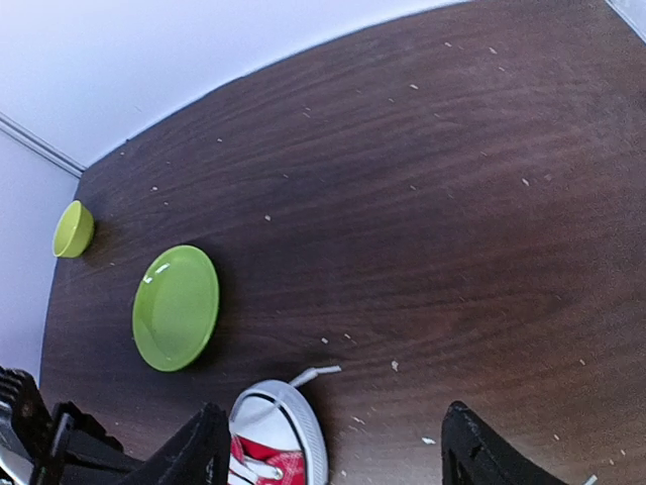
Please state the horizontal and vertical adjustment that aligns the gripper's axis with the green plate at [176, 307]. 183 millimetres to the left, 136 millimetres down.
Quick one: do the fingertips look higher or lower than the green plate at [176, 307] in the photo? Lower.
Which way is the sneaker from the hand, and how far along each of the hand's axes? 41 millimetres to the left, 145 millimetres down, 90 millimetres forward.
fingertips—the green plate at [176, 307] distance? 337 millimetres.
